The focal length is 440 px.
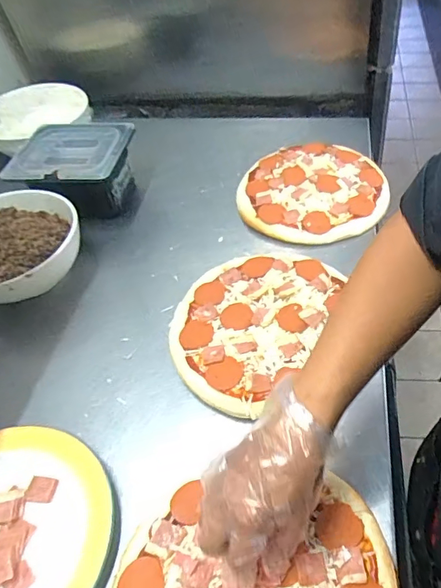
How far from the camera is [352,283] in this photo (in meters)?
0.380

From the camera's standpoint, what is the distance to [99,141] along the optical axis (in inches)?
32.16

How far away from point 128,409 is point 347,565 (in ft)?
1.031

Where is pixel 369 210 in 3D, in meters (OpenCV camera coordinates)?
(0.256, -0.136, 0.711)

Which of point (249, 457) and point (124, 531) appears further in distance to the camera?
point (124, 531)

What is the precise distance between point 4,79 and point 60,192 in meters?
0.476

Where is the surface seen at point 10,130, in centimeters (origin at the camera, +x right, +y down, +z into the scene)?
(-36.2, -29.1, 92.0)

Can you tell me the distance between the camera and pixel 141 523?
46.7cm

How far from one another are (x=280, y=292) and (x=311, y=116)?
54.0 cm

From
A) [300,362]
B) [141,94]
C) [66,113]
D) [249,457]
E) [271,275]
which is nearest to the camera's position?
[249,457]

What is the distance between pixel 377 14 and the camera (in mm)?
902

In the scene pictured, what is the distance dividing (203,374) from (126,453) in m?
0.122

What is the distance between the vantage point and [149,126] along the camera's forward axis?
997 mm

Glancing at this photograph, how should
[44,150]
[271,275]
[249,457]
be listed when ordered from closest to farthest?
[249,457] → [271,275] → [44,150]

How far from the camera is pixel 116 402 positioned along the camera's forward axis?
1.908 feet

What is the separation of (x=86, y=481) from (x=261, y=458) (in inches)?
9.92

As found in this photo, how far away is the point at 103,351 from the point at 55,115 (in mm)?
532

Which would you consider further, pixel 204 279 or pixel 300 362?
pixel 204 279

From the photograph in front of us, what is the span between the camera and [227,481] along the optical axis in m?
0.357

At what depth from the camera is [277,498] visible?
336mm

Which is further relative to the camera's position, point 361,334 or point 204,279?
point 204,279

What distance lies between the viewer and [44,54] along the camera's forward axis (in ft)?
3.594

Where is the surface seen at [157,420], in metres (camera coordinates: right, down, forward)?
(-0.068, 0.157, 0.554)
